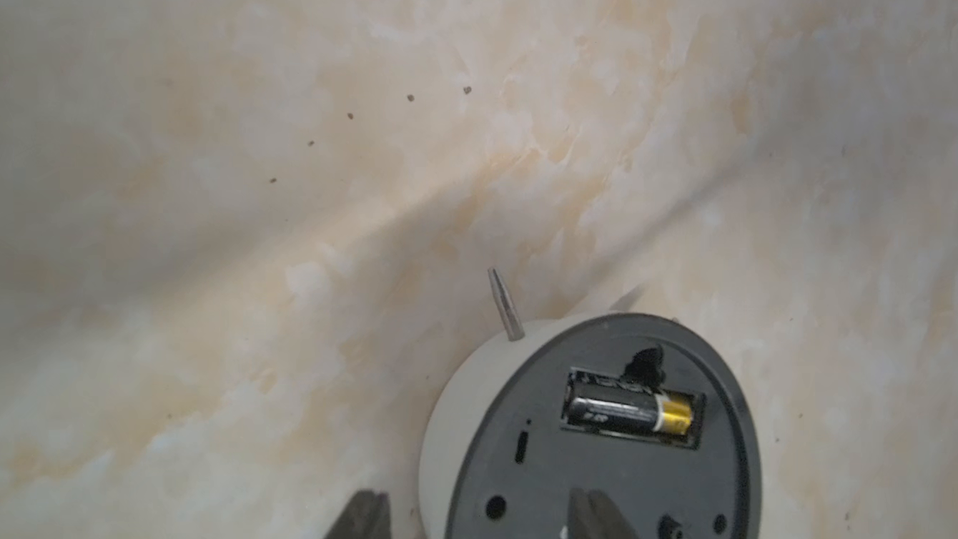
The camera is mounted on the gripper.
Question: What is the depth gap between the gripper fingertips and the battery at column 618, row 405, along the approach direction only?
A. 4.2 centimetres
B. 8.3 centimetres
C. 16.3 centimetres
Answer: A. 4.2 centimetres

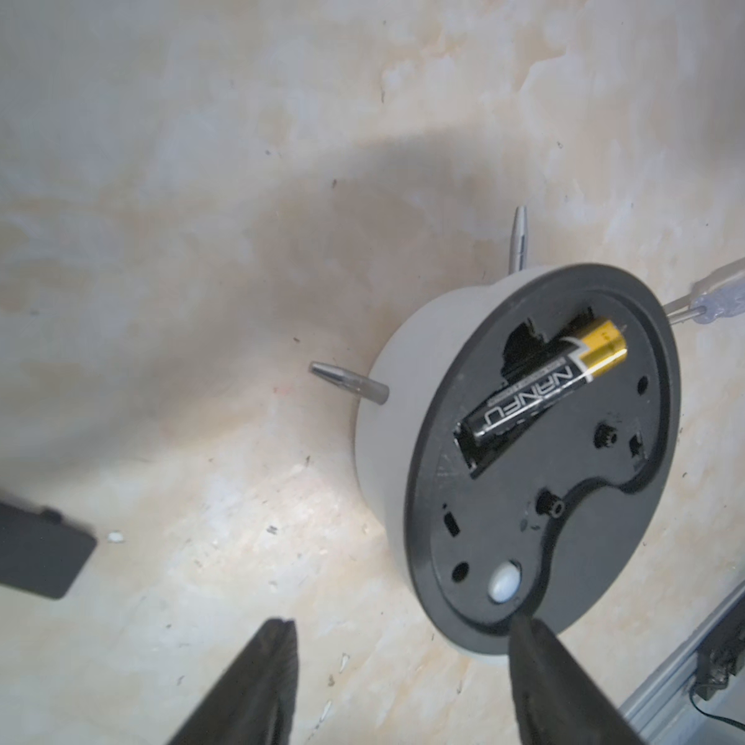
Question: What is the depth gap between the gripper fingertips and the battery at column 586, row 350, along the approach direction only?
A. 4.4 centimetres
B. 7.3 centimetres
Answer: A. 4.4 centimetres

